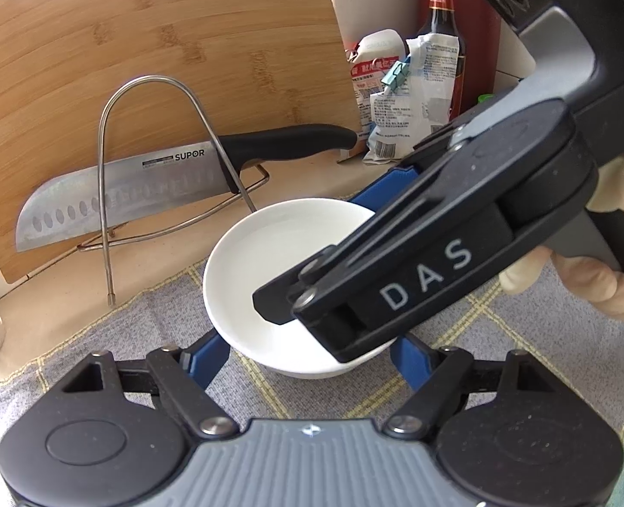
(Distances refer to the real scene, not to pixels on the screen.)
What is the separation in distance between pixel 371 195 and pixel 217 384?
14.7 cm

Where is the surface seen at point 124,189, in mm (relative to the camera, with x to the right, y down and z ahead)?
(-134, -46, 198)

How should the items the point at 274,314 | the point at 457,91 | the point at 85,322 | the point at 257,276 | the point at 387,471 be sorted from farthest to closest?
1. the point at 457,91
2. the point at 85,322
3. the point at 257,276
4. the point at 274,314
5. the point at 387,471

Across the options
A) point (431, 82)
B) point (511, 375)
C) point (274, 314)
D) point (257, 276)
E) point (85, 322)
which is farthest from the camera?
point (431, 82)

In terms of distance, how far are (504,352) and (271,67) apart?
28.2 centimetres

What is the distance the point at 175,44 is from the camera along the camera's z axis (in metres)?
0.191

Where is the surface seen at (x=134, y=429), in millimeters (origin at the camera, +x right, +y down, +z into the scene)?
(-37, 36, 52)

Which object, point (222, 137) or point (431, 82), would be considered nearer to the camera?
point (222, 137)

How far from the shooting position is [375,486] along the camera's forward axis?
0.043 metres

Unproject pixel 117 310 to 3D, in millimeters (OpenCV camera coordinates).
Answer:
(-152, 44, 214)

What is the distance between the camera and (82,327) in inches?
7.96

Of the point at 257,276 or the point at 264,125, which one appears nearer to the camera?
the point at 257,276

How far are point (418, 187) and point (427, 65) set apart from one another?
308mm

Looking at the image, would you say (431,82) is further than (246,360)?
Yes

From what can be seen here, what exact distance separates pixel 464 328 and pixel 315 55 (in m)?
0.262

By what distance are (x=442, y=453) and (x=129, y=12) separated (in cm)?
29.6

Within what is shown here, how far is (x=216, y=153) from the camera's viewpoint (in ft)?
0.736

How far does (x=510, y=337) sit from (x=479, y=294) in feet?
0.135

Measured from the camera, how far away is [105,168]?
0.183 m

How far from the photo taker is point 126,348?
19.0 centimetres

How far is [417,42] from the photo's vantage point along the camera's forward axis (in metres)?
0.289

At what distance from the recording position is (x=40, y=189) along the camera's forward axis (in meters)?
0.158

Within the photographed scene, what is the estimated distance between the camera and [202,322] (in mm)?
204
